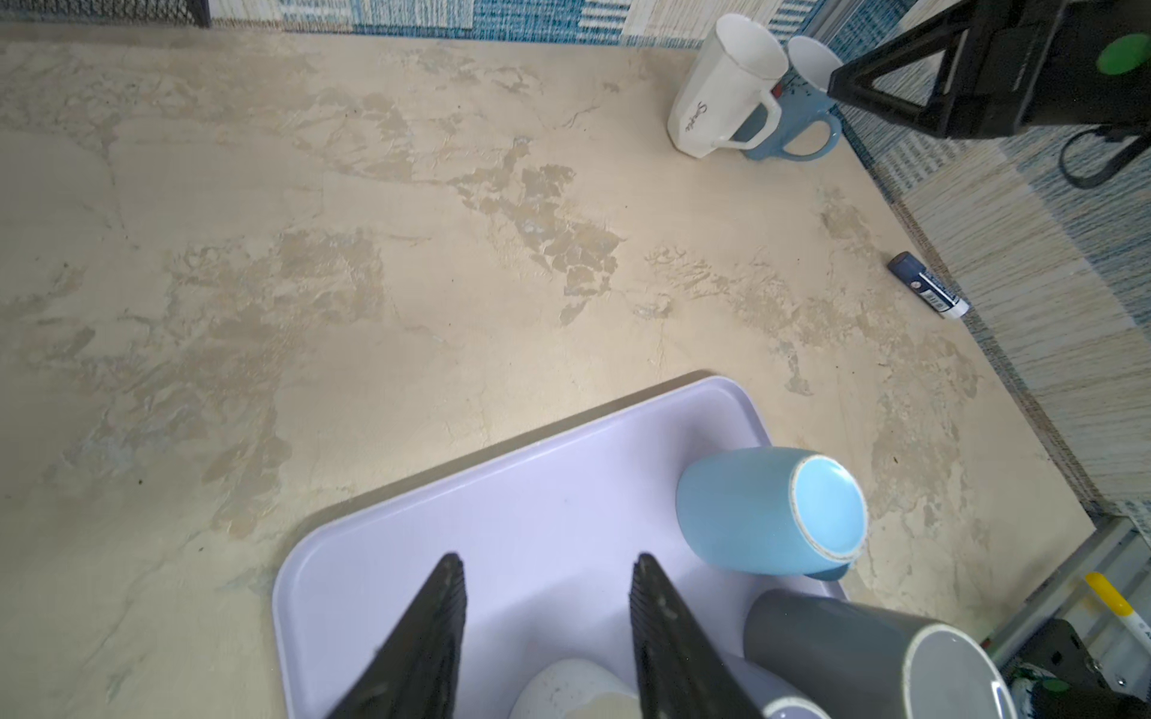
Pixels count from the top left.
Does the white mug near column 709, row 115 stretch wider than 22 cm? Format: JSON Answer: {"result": false}
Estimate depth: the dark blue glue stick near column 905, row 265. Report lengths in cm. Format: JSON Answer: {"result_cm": 50.0}
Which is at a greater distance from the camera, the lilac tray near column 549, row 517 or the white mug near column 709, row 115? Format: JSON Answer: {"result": "white mug"}
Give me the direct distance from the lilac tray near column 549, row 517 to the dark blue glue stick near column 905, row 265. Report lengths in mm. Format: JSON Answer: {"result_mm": 531}
